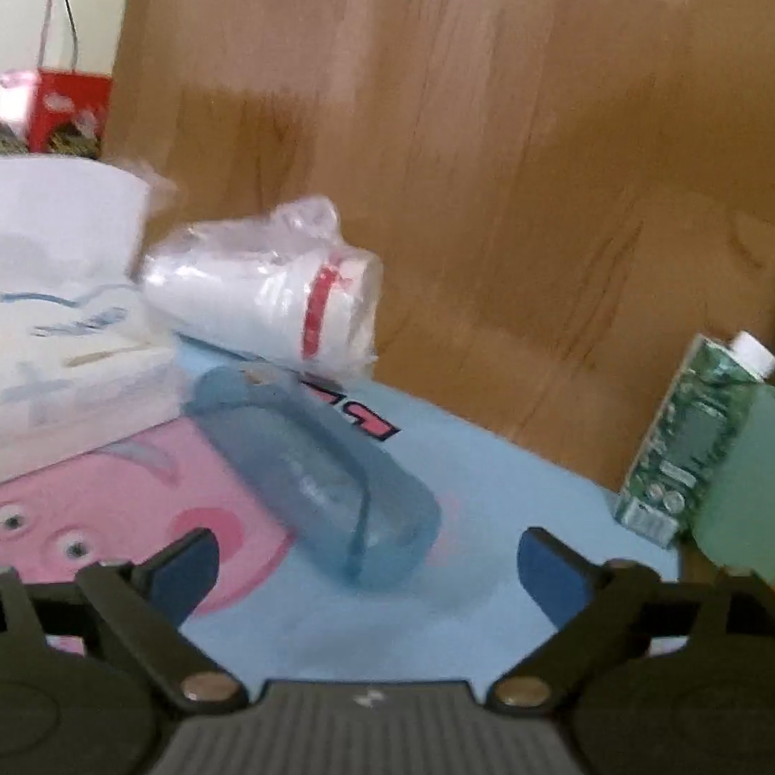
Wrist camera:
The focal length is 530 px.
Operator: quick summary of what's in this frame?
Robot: A gripper reaches over a wooden surface with a light blue cartoon mat, a blue see-through container, a tissue pack, a plastic-wrapped white item and a green carton.
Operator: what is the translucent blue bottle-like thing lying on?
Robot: the light blue mat
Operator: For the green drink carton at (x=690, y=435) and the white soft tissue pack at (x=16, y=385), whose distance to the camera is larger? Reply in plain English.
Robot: Between the white soft tissue pack at (x=16, y=385) and the green drink carton at (x=690, y=435), the one that lies farther from the camera is the green drink carton.
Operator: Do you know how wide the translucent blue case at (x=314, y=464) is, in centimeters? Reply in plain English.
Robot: The true width of the translucent blue case at (x=314, y=464) is 5.3 centimeters.
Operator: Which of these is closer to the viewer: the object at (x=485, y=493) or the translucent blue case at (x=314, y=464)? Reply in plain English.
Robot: Of the object at (x=485, y=493) and the translucent blue case at (x=314, y=464), the lower depth value goes to the translucent blue case.
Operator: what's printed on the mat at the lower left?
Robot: a pink cartoon face
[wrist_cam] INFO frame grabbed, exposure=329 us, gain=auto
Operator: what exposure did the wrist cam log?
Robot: The logged exposure was 329 us.
